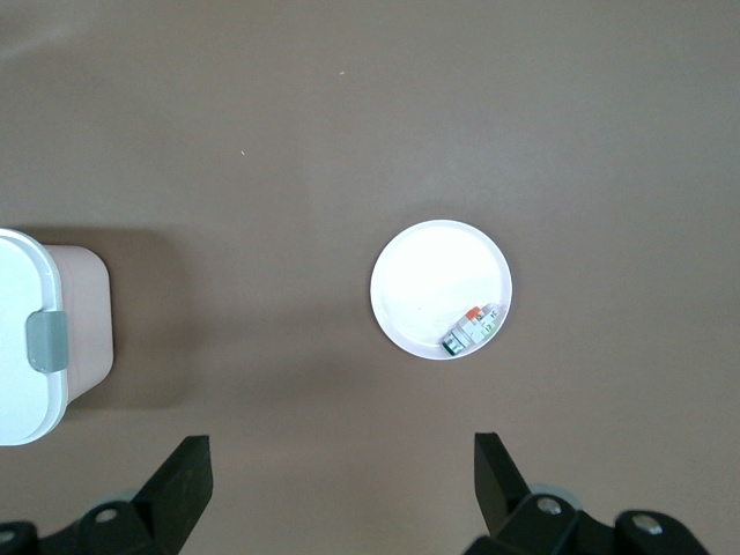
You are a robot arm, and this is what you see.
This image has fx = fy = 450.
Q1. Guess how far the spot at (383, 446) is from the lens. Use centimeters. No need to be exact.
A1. It's 63 centimetres away.

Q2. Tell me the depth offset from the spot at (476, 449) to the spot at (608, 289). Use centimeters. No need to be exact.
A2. Around 45 centimetres deeper.

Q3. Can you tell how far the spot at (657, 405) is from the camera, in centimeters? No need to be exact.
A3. Maybe 61 centimetres.

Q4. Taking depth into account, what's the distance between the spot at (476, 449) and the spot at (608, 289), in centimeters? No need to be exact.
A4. Straight line: 53 centimetres.

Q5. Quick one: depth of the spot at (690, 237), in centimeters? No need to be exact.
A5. 58 centimetres or so.

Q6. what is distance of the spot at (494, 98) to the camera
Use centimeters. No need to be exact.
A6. Estimated at 58 centimetres.

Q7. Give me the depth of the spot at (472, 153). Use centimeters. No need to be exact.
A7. Maybe 58 centimetres.

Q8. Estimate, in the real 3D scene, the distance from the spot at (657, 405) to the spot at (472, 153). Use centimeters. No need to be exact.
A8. Looks like 43 centimetres.

